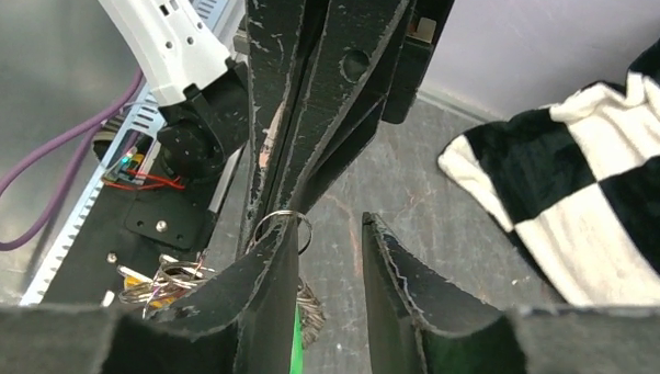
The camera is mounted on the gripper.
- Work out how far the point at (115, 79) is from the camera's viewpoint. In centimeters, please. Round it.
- Depth: 53 cm.
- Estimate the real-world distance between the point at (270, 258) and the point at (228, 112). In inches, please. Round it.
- approx 12 in
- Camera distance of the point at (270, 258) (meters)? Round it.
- Its depth is about 0.11 m.
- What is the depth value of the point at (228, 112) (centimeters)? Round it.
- I'd estimate 40 cm.
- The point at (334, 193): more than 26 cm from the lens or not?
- Yep
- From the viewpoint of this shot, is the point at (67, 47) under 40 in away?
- Yep
